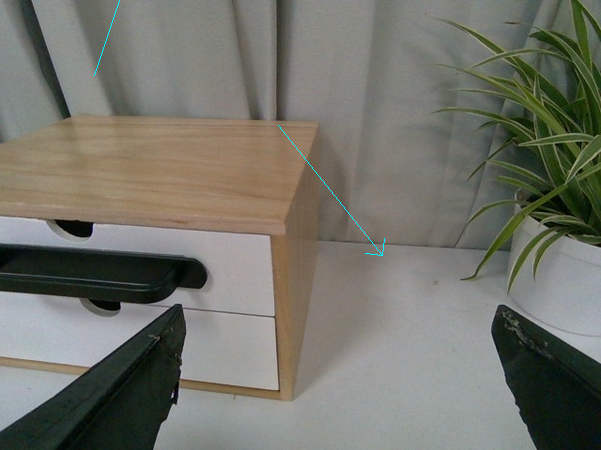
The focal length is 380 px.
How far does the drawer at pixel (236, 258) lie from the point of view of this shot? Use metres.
0.280

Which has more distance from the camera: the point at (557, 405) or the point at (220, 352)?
point at (220, 352)

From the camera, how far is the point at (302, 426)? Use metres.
0.350

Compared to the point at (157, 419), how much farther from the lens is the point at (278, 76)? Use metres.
0.388

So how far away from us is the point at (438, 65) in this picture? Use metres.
0.457

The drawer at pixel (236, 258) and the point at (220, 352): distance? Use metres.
0.114

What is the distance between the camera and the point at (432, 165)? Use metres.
0.524

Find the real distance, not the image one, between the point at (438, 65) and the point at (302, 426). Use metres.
0.436

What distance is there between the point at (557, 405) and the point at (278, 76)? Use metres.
0.468

